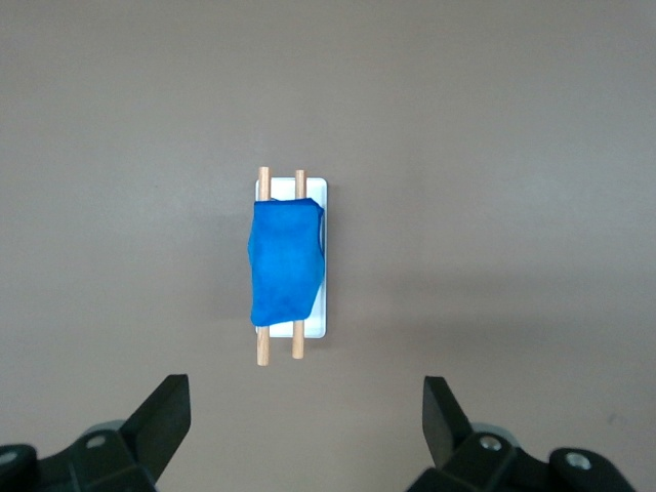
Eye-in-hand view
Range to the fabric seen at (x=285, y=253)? Approximately 47.8 centimetres.
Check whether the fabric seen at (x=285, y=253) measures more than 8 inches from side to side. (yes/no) no
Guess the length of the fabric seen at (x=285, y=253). It measures roughly 14.6 centimetres.
